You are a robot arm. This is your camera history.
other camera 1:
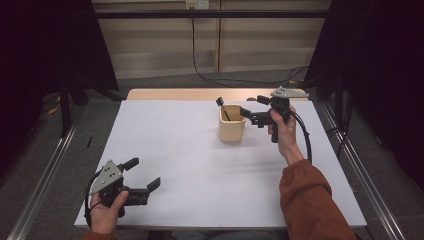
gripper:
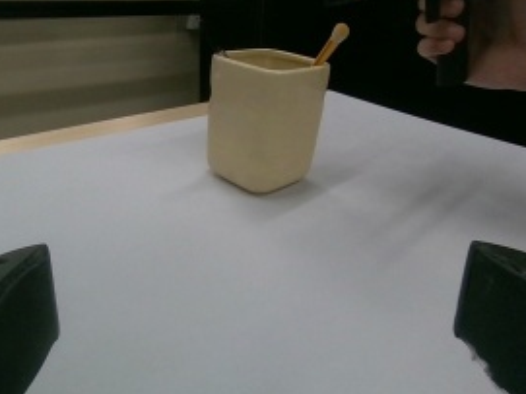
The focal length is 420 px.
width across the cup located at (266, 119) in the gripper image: 9.8 cm
